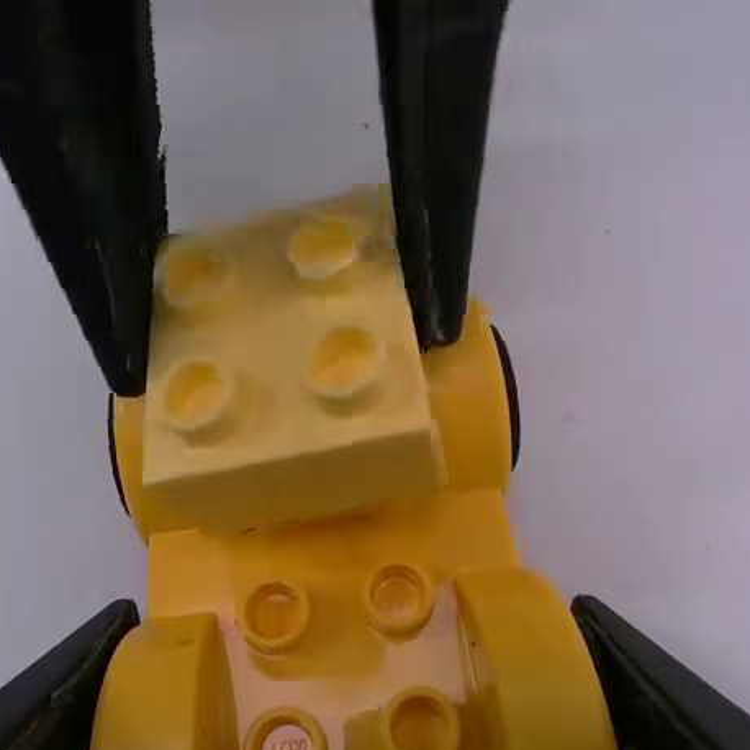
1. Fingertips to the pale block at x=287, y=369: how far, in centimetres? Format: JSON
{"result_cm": 4.6}
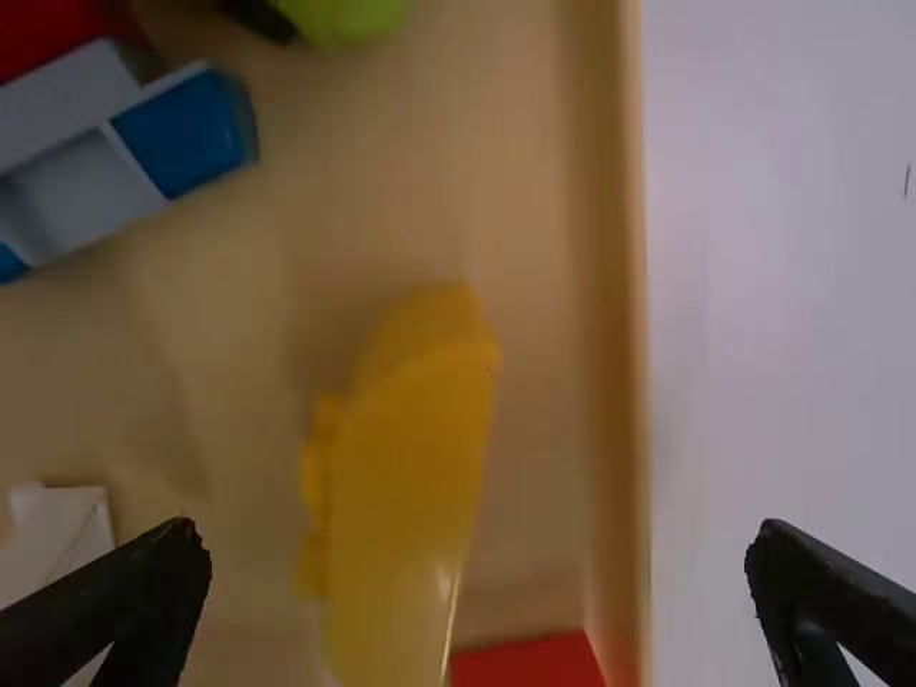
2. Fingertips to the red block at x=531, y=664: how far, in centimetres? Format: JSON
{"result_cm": 4.5}
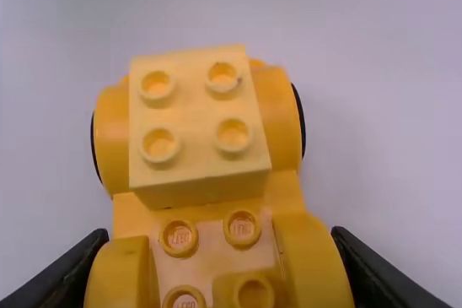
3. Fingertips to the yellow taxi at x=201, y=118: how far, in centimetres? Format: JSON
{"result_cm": 4.0}
